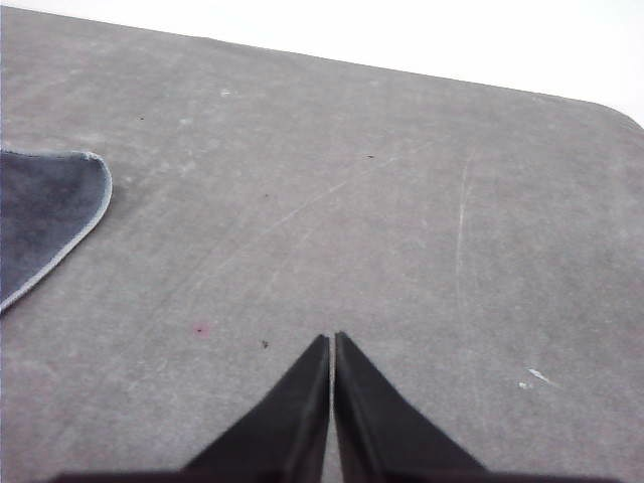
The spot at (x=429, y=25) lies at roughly 62.2 centimetres from the camera.
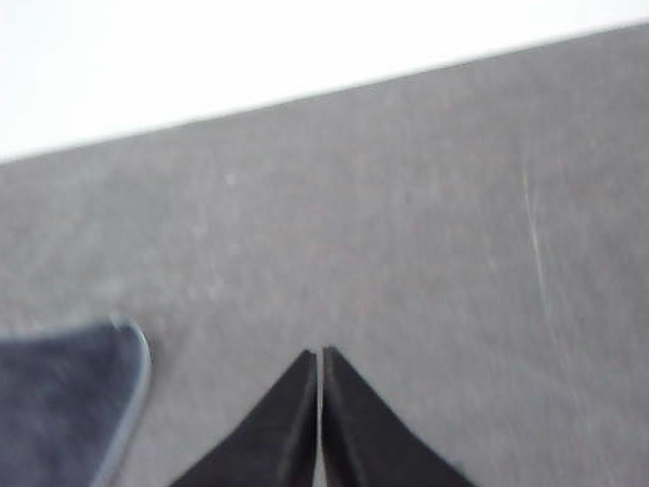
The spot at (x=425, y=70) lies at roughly 68.9 centimetres from the camera.
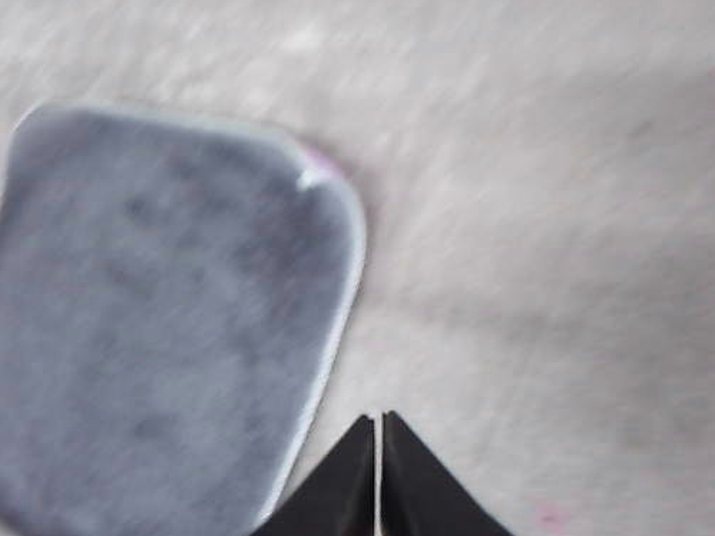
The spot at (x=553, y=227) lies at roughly 24.4 centimetres from the camera.
